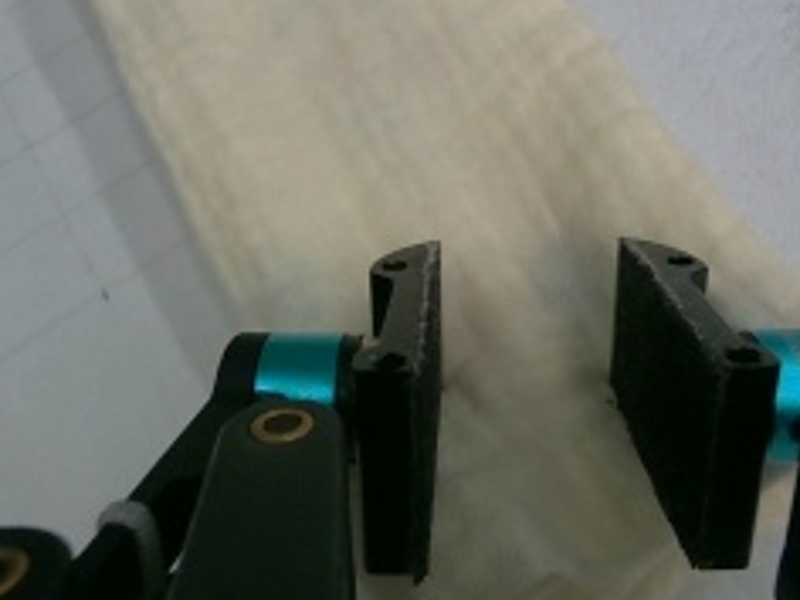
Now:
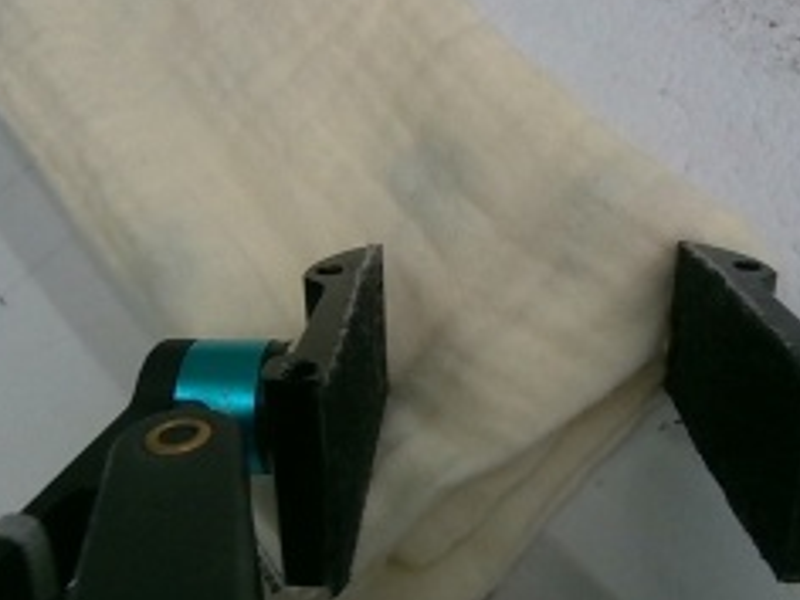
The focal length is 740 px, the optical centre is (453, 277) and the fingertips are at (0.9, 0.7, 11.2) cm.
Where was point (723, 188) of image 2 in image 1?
out of view
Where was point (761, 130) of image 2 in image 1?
out of view
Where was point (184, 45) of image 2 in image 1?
[335, 79]
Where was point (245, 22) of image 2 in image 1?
[404, 73]
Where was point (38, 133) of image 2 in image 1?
[178, 143]
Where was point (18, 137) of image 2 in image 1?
[154, 137]
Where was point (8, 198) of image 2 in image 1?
[127, 188]
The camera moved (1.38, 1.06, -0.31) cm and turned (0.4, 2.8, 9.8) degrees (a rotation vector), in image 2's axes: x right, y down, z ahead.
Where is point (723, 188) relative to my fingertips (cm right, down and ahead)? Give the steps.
Match in image 1: out of view, so can't triangulate
Estimated depth ~ 11.7 cm
Right of the camera = (x - centre x) * depth / focal length = (723 - 453) * 11.7 / 740 = 4.3 cm
Down from the camera = (y - centre y) * depth / focal length = (188 - 277) * 11.7 / 740 = -1.4 cm
Offset = (right, down, depth) - fingertips = (4.3, -1.4, 11.7) - (0.9, 0.7, 11.2) = (3.4, -2.1, 0.5) cm
Is that point where the fingertips would close? no
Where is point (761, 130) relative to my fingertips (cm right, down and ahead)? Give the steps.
Match in image 1: out of view, so can't triangulate
Estimated depth ~ 12.3 cm
Right of the camera = (x - centre x) * depth / focal length = (761 - 453) * 12.3 / 740 = 5.1 cm
Down from the camera = (y - centre y) * depth / focal length = (130 - 277) * 12.3 / 740 = -2.4 cm
Offset = (right, down, depth) - fingertips = (5.1, -2.4, 12.3) - (0.9, 0.7, 11.2) = (4.2, -3.1, 1.1) cm
Is that point where the fingertips would close? no
